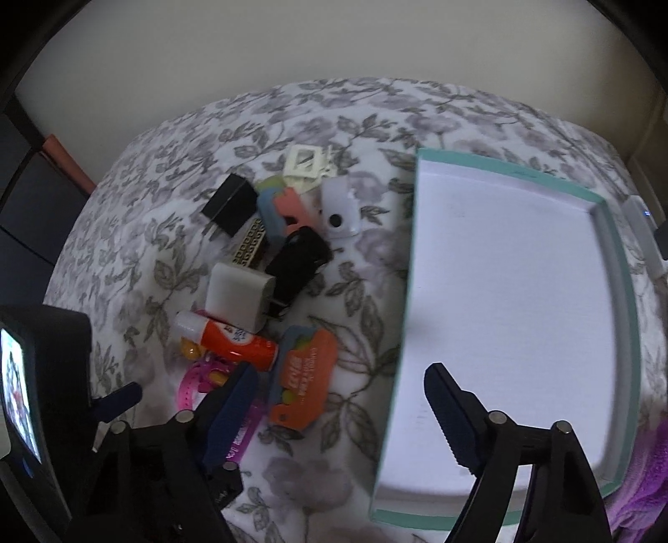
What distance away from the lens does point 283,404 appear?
15.3cm

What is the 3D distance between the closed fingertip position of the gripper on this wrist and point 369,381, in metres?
0.050

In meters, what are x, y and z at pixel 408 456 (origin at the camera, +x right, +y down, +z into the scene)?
(0.047, 0.108, 0.142)

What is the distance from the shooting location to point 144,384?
7.68 inches

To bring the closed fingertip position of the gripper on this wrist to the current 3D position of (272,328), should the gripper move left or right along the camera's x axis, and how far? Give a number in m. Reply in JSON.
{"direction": "left", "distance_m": 0.053}

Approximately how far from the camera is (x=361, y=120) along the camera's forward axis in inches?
10.78

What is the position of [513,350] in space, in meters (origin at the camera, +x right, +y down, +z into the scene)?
(0.127, 0.041, 0.152)

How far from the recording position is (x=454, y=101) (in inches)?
10.66

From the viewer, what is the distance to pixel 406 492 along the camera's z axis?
0.435 ft

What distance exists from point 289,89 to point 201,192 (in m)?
0.269

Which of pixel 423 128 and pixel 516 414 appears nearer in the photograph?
pixel 516 414

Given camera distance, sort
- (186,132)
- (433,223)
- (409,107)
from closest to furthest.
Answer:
(433,223) → (409,107) → (186,132)

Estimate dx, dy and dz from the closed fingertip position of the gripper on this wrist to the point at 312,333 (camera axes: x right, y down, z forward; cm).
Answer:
(-1.8, -1.1, 3.9)

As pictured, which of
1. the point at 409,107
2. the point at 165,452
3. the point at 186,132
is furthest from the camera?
the point at 186,132

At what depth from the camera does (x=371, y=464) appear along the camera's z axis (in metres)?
0.146

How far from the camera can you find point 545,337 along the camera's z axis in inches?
5.85

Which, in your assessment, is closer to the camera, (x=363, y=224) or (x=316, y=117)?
(x=363, y=224)

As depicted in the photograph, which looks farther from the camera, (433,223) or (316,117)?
(316,117)

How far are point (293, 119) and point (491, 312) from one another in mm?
345

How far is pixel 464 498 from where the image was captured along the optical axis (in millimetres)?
121

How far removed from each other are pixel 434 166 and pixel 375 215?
79 mm

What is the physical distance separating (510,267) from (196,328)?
0.239 m

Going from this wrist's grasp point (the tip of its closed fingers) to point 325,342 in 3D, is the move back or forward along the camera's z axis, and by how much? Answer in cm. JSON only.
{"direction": "forward", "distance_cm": 3.4}

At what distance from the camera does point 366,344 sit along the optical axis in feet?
0.584

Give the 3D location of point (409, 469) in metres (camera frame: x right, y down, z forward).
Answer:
(0.048, 0.118, 0.139)

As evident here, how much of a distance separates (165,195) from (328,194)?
0.955ft

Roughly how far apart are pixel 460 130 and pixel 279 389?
0.336 m
